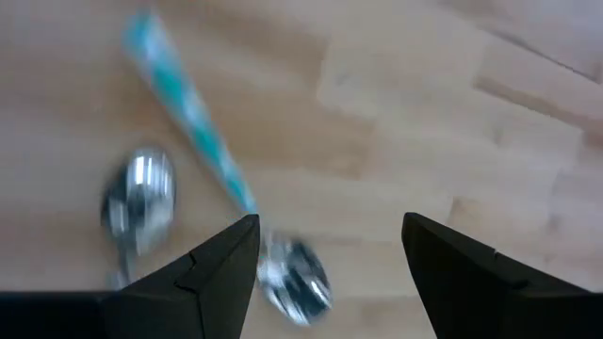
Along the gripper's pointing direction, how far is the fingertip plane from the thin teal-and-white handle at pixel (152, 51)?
Approximately 7.1 cm.
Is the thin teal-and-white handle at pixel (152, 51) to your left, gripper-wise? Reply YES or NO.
YES.
